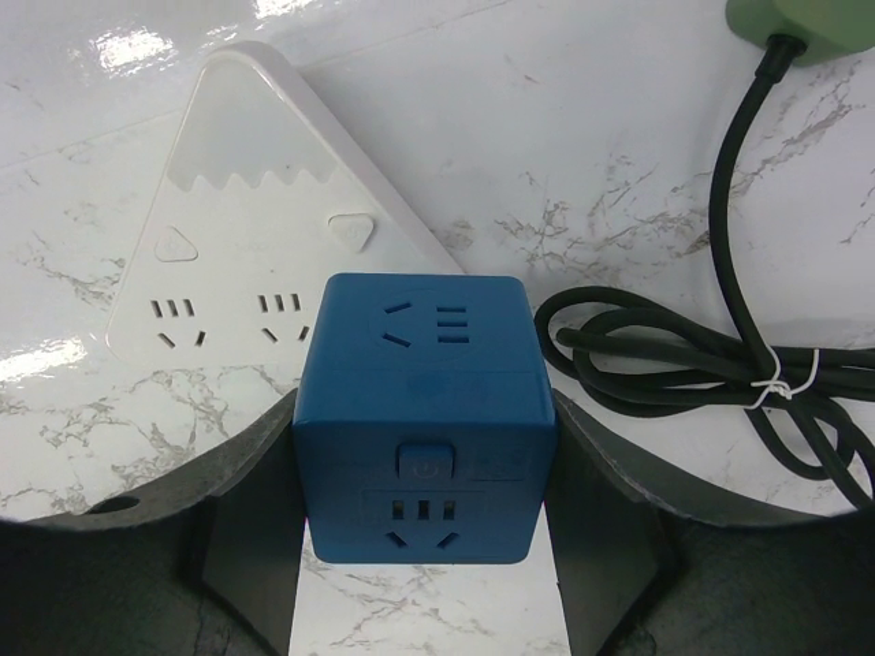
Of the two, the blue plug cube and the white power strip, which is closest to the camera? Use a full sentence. Measured from the camera, the closer of the blue plug cube and the white power strip is the blue plug cube.
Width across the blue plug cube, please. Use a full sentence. The breadth of the blue plug cube is about 5.7 cm.
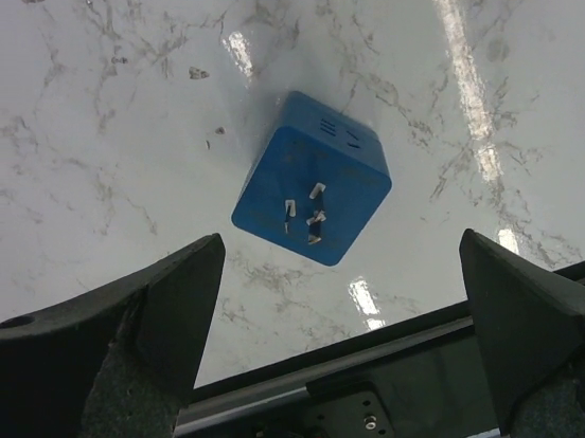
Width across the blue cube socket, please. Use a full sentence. The breadth of the blue cube socket is about 6.0 cm.
